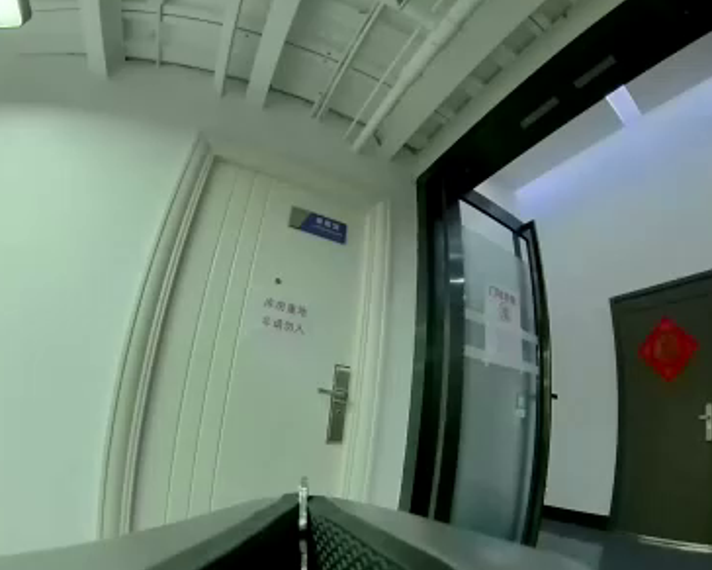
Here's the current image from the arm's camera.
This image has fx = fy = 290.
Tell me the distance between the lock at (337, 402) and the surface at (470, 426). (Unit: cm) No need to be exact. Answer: The distance is about 62 cm.
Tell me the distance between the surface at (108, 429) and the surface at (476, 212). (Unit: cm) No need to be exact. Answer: The distance is about 211 cm.
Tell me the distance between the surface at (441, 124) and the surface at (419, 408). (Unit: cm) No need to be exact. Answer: The distance is about 169 cm.
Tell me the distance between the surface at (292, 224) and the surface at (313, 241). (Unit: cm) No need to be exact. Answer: The distance is about 13 cm.
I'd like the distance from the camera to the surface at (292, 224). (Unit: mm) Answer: Its depth is about 1396 mm.
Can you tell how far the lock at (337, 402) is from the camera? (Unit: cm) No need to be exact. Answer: Around 117 cm.
